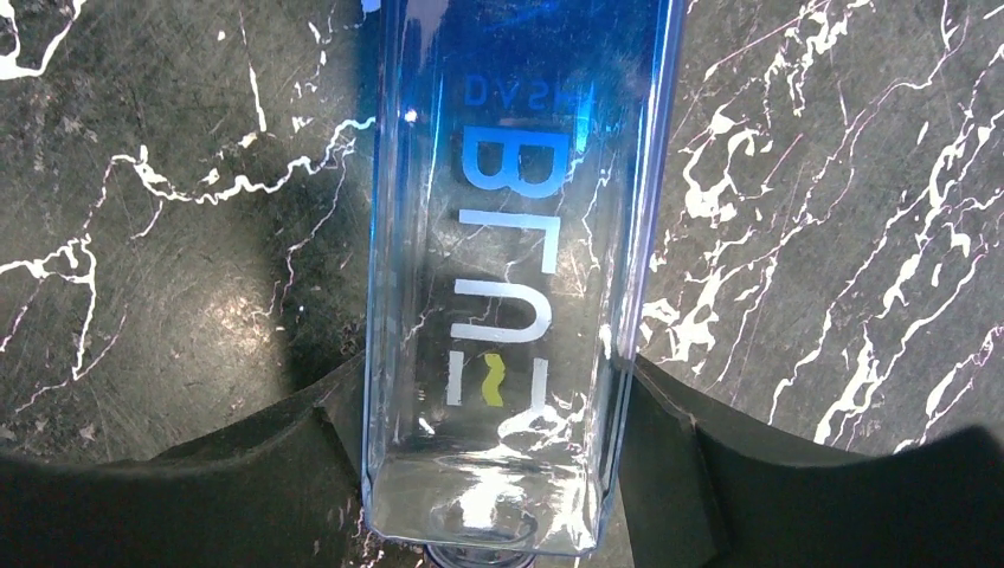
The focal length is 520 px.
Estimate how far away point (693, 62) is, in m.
0.186
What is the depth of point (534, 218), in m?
0.119
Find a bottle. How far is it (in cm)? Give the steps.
Pixel: (528, 82)
Opposite edges: (369, 273), (641, 288)
Size in pixels = √((641 − 369)² + (288 − 273)²) = 272 px
Physical size ≈ 6.4 cm
Depth = focal length × physical size / size in pixels = 520 × 6.4 / 272 = 12.2 cm
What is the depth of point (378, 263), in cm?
12.0
